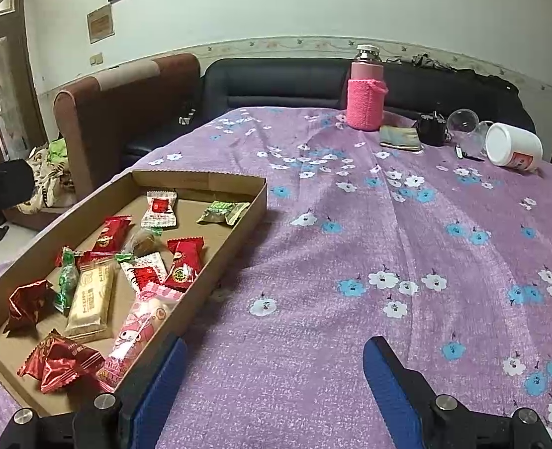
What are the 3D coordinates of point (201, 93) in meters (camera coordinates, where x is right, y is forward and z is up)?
(-0.445, 1.693, 0.798)

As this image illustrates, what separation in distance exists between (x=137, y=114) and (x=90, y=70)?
4.547ft

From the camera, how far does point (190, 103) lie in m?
1.741

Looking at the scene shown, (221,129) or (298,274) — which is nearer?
(298,274)

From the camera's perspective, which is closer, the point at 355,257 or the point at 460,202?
the point at 355,257

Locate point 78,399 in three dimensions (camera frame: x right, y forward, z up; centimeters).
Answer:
(-14.1, 15.6, -12.0)

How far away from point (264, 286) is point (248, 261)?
0.114 ft

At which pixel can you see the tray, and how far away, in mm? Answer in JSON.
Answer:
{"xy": [228, 259], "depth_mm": 263}

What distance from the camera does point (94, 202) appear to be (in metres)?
0.339

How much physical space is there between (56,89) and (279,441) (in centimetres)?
345.1

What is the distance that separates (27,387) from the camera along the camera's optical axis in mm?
155

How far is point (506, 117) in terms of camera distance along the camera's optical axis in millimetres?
1183

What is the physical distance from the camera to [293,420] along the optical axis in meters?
0.157

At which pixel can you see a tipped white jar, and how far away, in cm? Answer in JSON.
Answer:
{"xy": [515, 147], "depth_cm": 43.2}

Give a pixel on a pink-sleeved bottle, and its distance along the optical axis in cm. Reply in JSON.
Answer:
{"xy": [365, 96], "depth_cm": 57.7}

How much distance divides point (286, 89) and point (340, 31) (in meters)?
0.507

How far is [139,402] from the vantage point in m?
0.065

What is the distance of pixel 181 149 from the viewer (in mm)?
529

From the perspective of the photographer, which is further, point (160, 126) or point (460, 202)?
point (160, 126)

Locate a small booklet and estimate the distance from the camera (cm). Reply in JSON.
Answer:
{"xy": [401, 136], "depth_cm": 56.3}

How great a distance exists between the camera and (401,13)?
130.1 cm

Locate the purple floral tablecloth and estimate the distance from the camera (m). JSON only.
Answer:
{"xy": [428, 263], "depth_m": 0.271}
